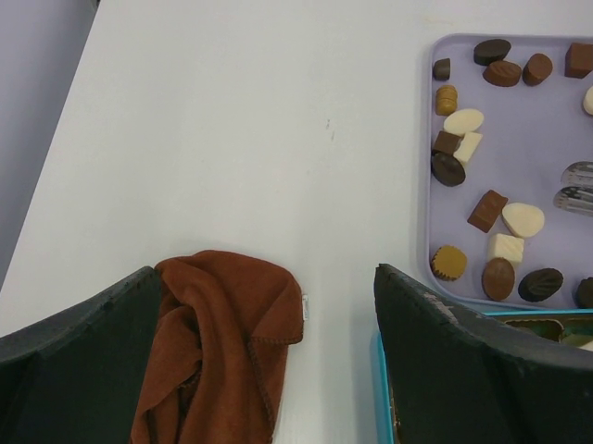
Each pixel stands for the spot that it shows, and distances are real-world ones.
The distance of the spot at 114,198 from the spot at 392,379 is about 381 mm.
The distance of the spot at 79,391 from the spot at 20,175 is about 480 mm.
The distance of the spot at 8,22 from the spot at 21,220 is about 228 mm.
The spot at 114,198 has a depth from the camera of 424 mm.
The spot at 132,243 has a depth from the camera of 402 mm.
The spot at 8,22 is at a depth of 434 mm.
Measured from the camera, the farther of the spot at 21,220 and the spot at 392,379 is the spot at 21,220.
